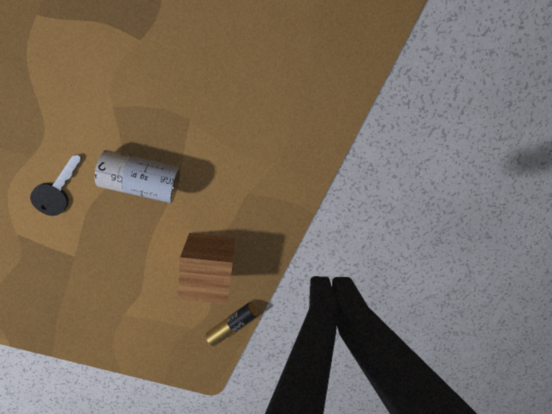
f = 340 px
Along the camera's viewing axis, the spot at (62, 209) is 0.253 metres out.
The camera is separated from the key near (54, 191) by 0.248 metres.
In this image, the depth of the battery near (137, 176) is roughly 0.225 metres.
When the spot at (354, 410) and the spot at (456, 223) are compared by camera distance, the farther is the spot at (354, 410).
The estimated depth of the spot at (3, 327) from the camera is 0.297 metres.
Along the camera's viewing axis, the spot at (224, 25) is 0.215 metres out.
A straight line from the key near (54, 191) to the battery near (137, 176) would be 0.073 metres long.
